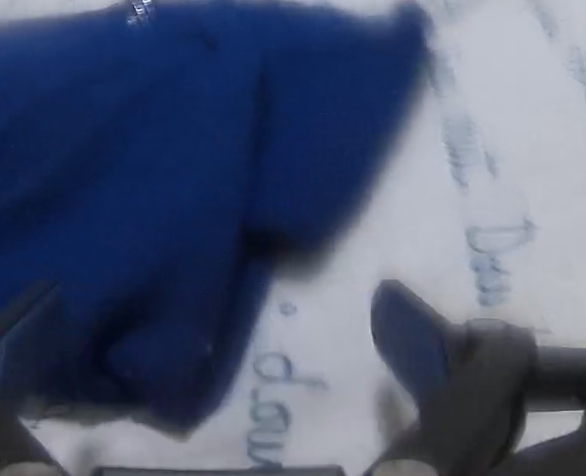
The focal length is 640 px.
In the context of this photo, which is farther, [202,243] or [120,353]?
[202,243]

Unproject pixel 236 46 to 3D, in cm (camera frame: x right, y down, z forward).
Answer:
(-2.8, -9.6, 30.9)

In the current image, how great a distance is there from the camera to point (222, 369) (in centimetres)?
18.5

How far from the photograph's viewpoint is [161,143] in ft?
0.813

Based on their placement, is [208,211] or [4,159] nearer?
[208,211]

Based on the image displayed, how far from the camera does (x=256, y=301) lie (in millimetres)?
203

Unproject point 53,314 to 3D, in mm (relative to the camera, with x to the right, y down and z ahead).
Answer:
(-45, 15, 114)

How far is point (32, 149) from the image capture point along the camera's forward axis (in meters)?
0.252

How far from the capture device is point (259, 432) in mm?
169

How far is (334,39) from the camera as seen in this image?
297 millimetres

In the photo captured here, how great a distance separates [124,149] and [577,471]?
22.1 centimetres

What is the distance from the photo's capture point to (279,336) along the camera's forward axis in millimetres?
192

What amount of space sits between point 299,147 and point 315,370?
96mm

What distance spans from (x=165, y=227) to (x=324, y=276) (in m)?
0.055

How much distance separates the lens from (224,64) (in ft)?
0.949

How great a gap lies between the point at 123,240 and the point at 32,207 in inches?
1.92

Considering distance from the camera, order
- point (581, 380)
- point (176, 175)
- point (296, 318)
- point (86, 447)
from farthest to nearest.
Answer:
point (176, 175), point (296, 318), point (86, 447), point (581, 380)

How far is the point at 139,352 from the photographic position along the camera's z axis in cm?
18.1

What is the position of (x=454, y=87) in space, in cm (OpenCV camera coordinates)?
(7.2, -6.4, 27.1)

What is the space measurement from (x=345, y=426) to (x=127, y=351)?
6.6cm

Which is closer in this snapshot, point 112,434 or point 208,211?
point 112,434

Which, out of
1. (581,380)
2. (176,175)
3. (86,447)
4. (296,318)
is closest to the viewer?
(581,380)

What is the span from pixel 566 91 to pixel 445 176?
3.07 inches
